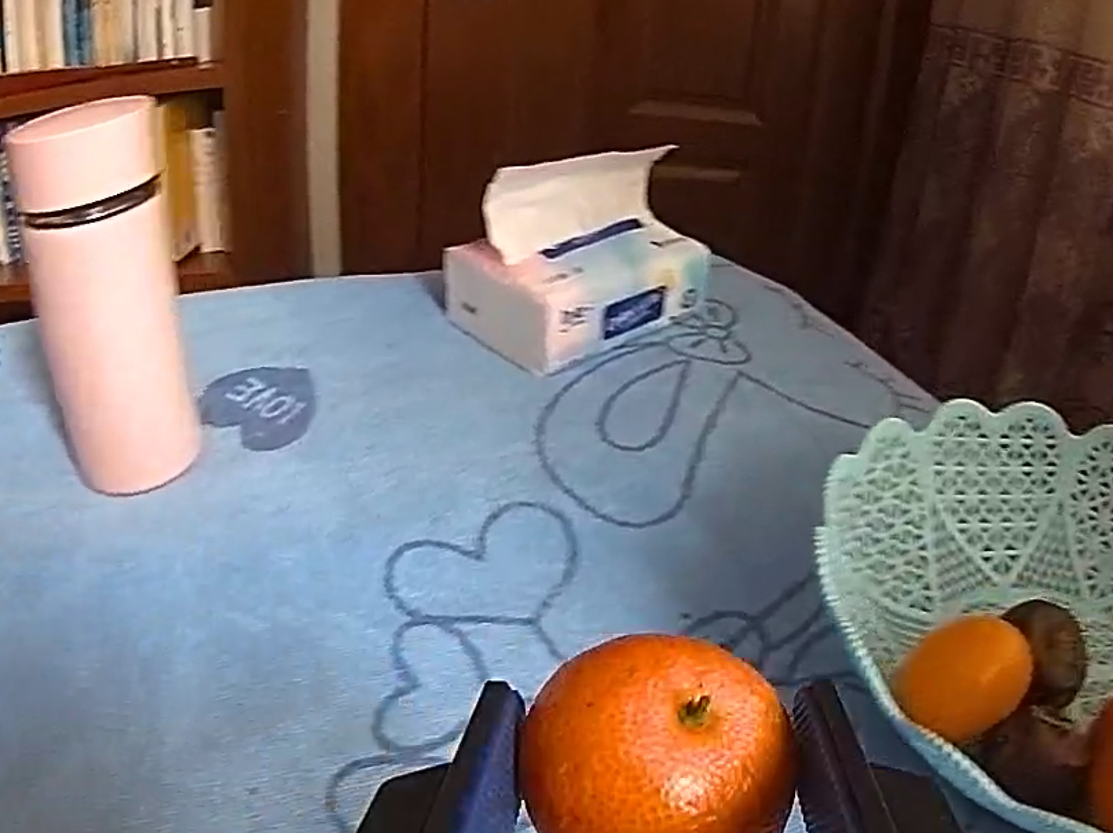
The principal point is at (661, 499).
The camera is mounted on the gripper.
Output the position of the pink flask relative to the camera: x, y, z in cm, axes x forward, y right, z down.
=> [23.7, -20.7, -11.5]
